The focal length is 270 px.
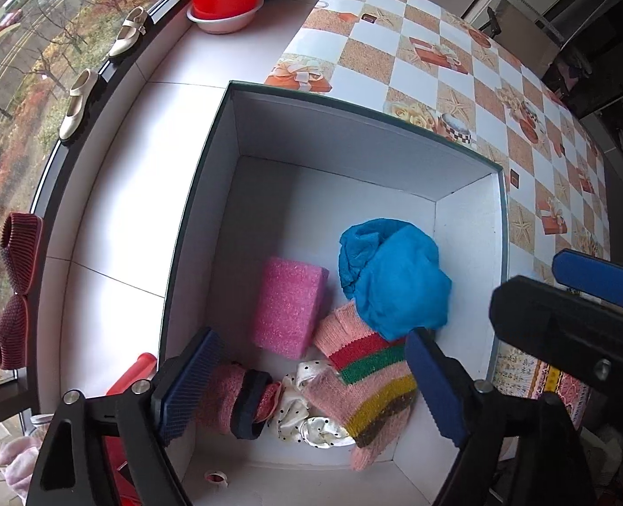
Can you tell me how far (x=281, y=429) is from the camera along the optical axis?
0.182m

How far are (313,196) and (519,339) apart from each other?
0.197 meters

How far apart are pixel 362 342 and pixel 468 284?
9.6 cm

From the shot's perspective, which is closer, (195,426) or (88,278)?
(195,426)

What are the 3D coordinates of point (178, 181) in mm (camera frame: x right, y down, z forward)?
(-414, -222, 750)

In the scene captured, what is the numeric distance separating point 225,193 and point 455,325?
213mm

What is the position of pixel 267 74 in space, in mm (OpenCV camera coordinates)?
(-165, -665, 843)

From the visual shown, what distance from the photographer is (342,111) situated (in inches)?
5.80

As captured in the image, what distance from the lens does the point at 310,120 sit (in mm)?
161

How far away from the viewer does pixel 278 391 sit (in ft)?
0.604

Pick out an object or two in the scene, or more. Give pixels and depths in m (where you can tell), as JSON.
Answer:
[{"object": "white dotted scrunchie", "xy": [307, 420], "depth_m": 0.184}, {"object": "white open box", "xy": [469, 226], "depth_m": 0.198}, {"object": "striped knit sock", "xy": [369, 381], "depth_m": 0.173}, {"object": "pink sponge block", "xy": [290, 305], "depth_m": 0.194}, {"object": "checkered tablecloth", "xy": [451, 68], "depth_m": 0.289}, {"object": "pink-and-black band", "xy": [248, 403]}]

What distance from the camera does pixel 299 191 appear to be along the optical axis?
9.03 inches

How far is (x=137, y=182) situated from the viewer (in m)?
0.726

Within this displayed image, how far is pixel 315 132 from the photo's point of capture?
0.576 feet

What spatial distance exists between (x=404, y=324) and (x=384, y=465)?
0.552 ft

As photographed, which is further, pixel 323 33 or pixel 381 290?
pixel 323 33

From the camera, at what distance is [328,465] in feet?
0.654

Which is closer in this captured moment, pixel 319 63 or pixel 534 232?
pixel 319 63
